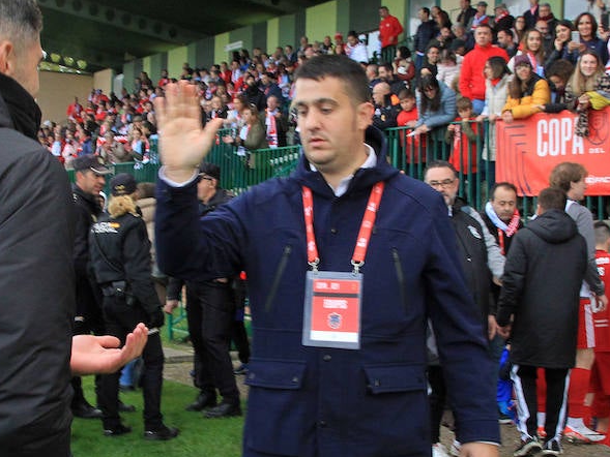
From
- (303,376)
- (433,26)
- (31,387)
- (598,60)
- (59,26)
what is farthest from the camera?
(59,26)

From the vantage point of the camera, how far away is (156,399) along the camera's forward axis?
7.07 m

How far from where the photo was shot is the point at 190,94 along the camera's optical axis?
8.53 ft

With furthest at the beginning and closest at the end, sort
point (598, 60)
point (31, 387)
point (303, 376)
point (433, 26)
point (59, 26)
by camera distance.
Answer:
point (59, 26)
point (433, 26)
point (598, 60)
point (303, 376)
point (31, 387)

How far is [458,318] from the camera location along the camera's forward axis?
9.44 ft

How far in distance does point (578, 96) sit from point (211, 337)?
4649mm

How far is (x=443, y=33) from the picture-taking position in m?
14.9

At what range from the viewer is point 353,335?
2.72 m

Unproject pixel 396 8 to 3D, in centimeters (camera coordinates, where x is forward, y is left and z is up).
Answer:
(2210, -223, 541)

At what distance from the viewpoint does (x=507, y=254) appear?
7.00 m

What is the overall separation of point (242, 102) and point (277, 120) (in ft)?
4.87

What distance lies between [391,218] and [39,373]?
1460mm

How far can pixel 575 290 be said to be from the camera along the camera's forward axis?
6713 mm

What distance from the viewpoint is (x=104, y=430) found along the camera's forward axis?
740 cm

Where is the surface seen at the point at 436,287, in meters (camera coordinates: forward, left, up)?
(2.88, -0.43, -0.20)

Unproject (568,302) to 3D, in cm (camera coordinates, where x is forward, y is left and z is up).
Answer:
(670, -199, -57)

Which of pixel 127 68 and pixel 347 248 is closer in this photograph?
pixel 347 248

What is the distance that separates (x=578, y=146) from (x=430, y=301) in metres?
6.87

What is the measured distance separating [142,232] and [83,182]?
1141 mm

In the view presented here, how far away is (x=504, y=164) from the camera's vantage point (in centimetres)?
998

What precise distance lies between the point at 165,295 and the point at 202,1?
17656mm

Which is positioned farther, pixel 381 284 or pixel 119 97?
pixel 119 97

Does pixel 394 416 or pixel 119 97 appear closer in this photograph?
pixel 394 416
